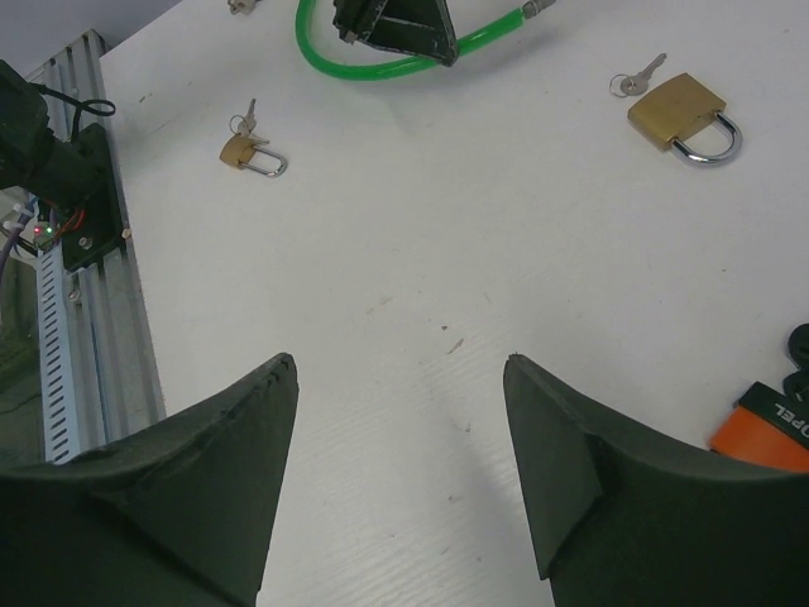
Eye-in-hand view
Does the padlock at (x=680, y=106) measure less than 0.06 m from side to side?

Yes

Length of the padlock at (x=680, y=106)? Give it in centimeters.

7.1

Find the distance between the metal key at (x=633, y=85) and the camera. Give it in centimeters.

37.0

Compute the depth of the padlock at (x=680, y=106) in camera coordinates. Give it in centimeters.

33.2

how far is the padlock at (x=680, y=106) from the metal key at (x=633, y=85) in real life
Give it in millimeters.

52

